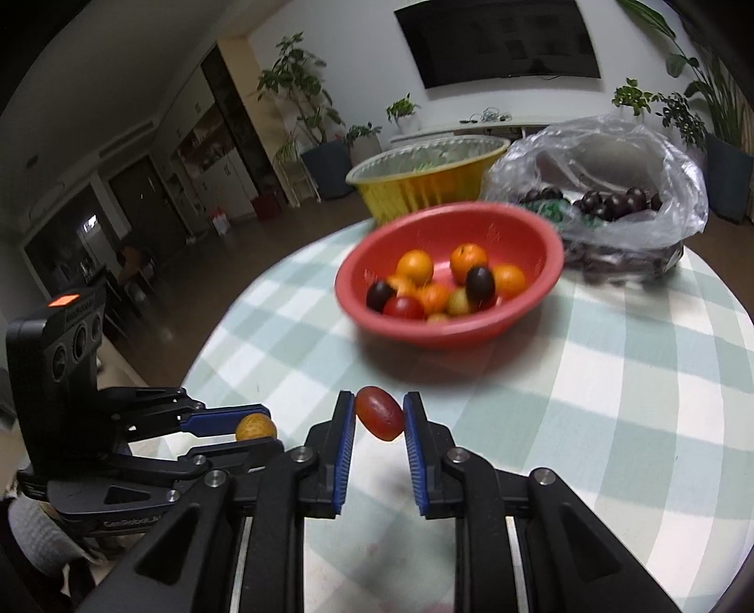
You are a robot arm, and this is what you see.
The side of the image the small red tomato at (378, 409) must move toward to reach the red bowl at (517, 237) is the right.
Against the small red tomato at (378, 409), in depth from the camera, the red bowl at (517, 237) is farther.
